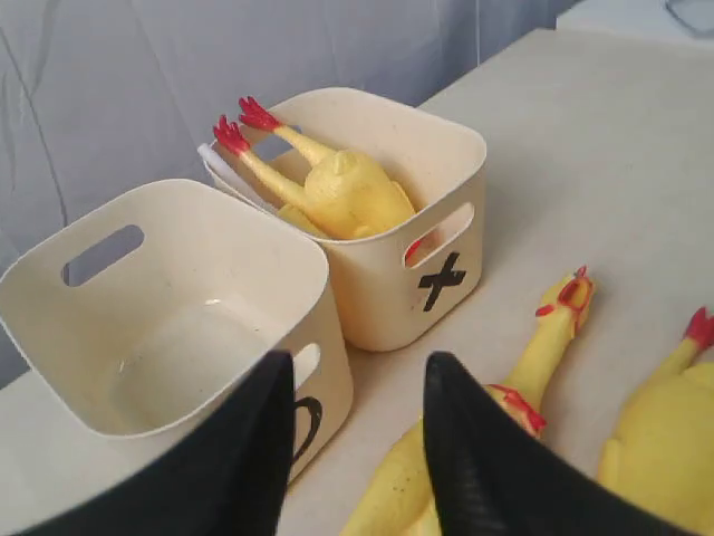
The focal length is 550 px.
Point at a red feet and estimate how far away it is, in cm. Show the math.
Pixel: (257, 117)
Edges: (238, 102), (271, 131)
Apparent size = √((271 - 238)² + (131 - 102)²) = 44 px
Actual size ≈ 4.2 cm
Depth = focal length × actual size / apparent size = 550 × 4.2 / 44 = 52.5 cm
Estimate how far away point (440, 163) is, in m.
0.513
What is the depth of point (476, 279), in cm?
49.6
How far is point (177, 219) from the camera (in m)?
0.499
